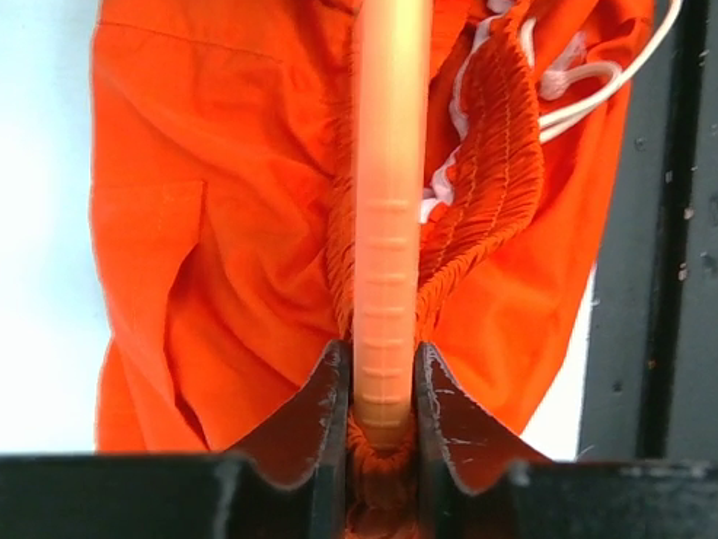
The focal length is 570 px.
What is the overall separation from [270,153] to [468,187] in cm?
8.1

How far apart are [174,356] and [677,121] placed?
0.866ft

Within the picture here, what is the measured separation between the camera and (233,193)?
233mm

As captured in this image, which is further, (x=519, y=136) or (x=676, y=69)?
(x=676, y=69)

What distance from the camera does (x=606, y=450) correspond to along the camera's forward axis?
0.27 meters

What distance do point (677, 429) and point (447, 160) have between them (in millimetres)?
169

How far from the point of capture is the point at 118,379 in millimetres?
267

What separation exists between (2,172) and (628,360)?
335 millimetres

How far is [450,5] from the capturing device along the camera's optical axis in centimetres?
25.9

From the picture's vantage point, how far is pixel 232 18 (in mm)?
247

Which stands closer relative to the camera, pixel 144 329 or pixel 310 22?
pixel 144 329

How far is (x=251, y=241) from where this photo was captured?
22.6 centimetres

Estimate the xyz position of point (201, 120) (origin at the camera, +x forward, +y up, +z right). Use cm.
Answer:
(24.1, 6.1, -6.5)

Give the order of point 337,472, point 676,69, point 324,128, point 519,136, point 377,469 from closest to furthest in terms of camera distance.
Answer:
1. point 337,472
2. point 377,469
3. point 519,136
4. point 324,128
5. point 676,69

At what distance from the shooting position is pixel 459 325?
22.6 cm

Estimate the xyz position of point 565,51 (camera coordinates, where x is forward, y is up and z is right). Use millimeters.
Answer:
(262, 101, 96)

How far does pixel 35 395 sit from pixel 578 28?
1.044 ft

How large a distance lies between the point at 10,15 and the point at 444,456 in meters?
0.34

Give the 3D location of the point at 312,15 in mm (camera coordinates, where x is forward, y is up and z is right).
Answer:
(253, 110, -20)

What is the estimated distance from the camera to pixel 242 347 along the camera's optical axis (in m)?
0.22

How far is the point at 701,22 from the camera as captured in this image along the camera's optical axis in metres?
0.28

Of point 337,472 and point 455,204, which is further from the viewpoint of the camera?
point 455,204

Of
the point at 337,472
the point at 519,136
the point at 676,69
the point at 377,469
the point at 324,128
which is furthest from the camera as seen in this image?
the point at 676,69
